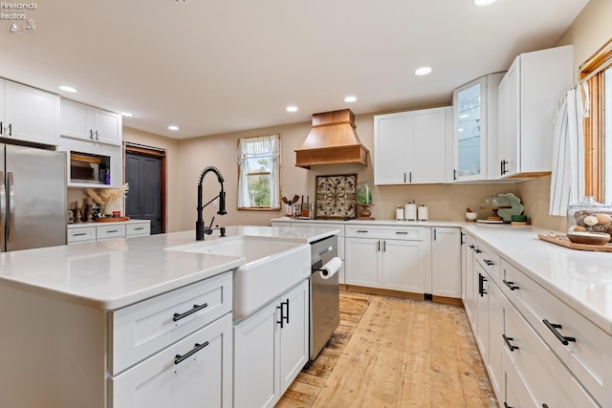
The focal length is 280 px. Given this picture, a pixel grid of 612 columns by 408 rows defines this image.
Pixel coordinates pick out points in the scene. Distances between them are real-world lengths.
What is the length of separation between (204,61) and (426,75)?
219 centimetres

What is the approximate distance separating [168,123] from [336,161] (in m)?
2.81

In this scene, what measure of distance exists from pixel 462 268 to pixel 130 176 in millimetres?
5099

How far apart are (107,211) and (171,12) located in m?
3.45

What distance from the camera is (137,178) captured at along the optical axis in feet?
15.7

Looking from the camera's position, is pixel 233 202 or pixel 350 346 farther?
pixel 233 202

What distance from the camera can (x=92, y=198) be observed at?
3.95 meters

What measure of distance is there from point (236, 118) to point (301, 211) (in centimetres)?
174

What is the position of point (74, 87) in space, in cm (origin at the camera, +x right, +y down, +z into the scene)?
(-257, -129, 306)

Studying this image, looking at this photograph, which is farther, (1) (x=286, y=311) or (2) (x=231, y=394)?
(1) (x=286, y=311)

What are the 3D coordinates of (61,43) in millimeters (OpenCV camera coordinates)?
(-1954, -1284, 2209)

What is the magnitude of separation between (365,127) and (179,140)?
371 centimetres

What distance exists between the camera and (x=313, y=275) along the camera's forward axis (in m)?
1.88

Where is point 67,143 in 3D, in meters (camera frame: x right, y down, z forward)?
(-2.94, -0.74, 3.41)

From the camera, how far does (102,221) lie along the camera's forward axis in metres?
3.79

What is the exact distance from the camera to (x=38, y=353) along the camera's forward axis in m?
0.84

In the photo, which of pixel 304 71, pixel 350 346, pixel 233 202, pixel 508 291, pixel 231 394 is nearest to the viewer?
pixel 231 394

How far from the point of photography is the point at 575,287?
81 cm

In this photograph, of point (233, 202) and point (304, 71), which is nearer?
point (304, 71)

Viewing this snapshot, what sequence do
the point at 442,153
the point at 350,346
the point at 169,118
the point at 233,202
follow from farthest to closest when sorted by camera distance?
the point at 233,202
the point at 169,118
the point at 442,153
the point at 350,346

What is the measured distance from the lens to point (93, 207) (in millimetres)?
3982

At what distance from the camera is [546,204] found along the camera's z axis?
2398 mm

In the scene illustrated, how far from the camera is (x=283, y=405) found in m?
1.57
